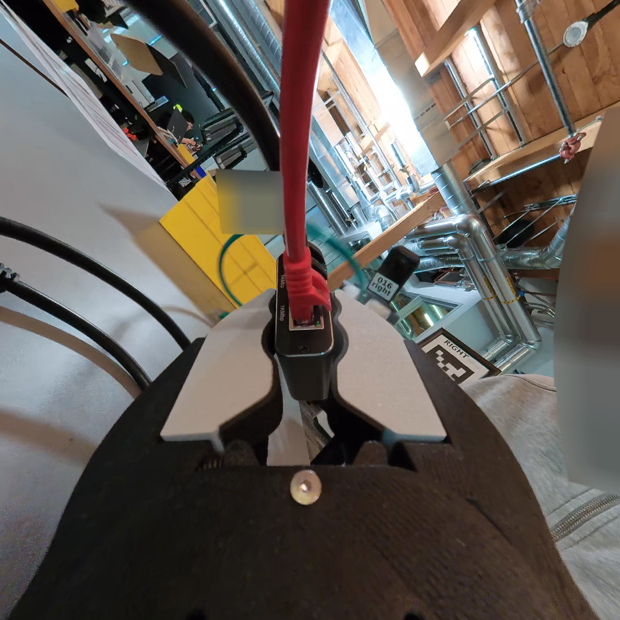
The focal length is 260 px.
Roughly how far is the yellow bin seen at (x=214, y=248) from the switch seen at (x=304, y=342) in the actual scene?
35.6 cm
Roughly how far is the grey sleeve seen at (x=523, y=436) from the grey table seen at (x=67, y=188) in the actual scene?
52.1 cm
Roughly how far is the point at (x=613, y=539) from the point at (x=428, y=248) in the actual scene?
343.5 cm
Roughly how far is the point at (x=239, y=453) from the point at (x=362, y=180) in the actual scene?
526.9 cm
